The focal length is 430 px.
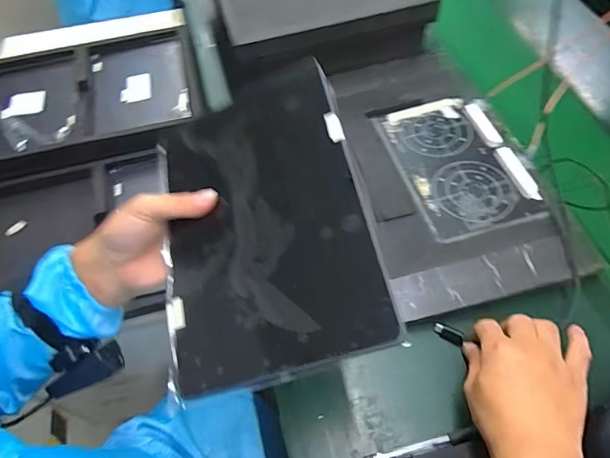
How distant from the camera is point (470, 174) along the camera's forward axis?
0.54 m

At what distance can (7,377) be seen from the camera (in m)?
0.38

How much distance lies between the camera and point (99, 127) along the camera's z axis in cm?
71.7

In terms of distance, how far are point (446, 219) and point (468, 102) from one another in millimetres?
189

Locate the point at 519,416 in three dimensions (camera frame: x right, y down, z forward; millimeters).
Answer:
(162, 142, 334)

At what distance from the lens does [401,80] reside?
0.63m

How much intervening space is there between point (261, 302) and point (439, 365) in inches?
9.18

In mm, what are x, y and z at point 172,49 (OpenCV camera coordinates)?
(-258, -348, 827)

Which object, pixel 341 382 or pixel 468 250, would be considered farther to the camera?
pixel 468 250

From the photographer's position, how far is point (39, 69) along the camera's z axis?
0.80 meters

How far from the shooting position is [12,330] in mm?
366

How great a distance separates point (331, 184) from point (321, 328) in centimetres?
11.0

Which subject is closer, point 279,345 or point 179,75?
point 279,345

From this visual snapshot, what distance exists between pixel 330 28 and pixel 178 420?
57.0 cm

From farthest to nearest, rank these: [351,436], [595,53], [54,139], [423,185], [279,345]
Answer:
[595,53] > [54,139] > [423,185] > [351,436] > [279,345]

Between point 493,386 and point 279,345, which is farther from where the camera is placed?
point 493,386

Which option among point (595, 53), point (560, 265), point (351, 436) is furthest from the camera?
point (595, 53)

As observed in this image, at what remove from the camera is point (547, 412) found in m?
0.33

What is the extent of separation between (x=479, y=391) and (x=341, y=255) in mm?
178

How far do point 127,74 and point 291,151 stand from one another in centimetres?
59.0

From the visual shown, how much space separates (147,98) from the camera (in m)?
0.76

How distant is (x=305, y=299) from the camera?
298mm

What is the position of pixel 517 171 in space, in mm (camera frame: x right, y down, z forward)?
(252, -68, 528)
